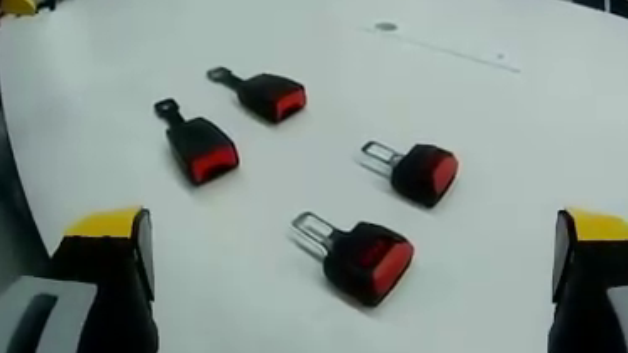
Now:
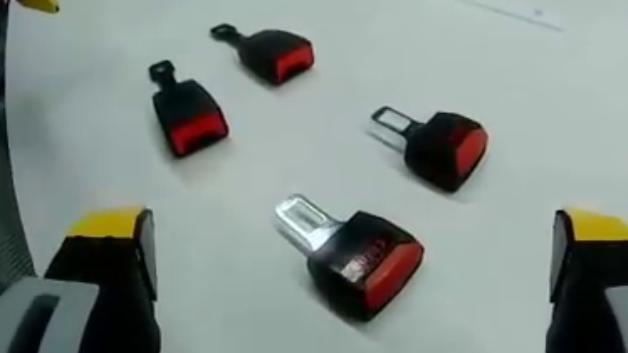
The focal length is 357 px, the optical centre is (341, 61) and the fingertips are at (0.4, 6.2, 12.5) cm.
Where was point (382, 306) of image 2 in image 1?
[385, 293]
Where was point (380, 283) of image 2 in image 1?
[384, 274]
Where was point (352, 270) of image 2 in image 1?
[361, 264]
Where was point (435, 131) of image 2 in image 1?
[415, 160]
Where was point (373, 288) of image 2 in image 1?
[379, 278]
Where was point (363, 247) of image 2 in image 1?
[367, 247]
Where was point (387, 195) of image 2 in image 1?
[378, 211]
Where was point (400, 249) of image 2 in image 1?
[397, 247]
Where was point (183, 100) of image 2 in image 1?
[197, 135]
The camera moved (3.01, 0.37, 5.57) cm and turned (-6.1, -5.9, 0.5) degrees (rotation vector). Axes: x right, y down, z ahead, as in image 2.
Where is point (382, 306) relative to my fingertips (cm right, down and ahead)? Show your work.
In image 1: (385, 293)
Lens distortion: noticeable, but triangulation still works here
With the camera's turn undone = (385, 293) rotated by (6.1, 5.9, -0.5) degrees = (421, 245)
Shift in y = 245 − 306 = -61 px
Pixels from centre = 245 − 61 = 184 px
Depth = (focal length × move down − pixels from centre × move ahead) / shift = (357 × 0.37 − 184 × 5.57) / (-61) = (132.09 − 1024.88) / (-61) = -892.79 / (-61) = 14.6 cm
Right of the camera ≈ 2.0 cm
Down from the camera ≈ 12.2 cm
From the fingertips = (right, down, depth) − fingertips = (2.0, 12.2, 14.6) − (0.4, 6.2, 12.5) = (1.6, 6.0, 2.1) cm
Would the fingertips close on that exact spot? no
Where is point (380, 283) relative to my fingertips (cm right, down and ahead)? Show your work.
In image 1: (384, 274)
Lens distortion: noticeable, but triangulation still works here
With the camera's turn undone = (384, 274) rotated by (6.1, 5.9, -0.5) degrees = (420, 228)
Shift in y = 228 − 283 = -55 px
Pixels from centre = 228 − 61 = 167 px
Depth = (focal length × move down − pixels from centre × move ahead) / shift = (357 × 0.37 − 167 × 5.57) / (-55) = (132.09 − 930.19) / (-55) = -798.1 / (-55) = 14.5 cm
Right of the camera ≈ 1.8 cm
Down from the camera ≈ 10.5 cm
From the fingertips = (right, down, depth) − fingertips = (1.8, 10.5, 14.5) − (0.4, 6.2, 12.5) = (1.4, 4.3, 2.0) cm
Would the fingertips close on that exact spot? no
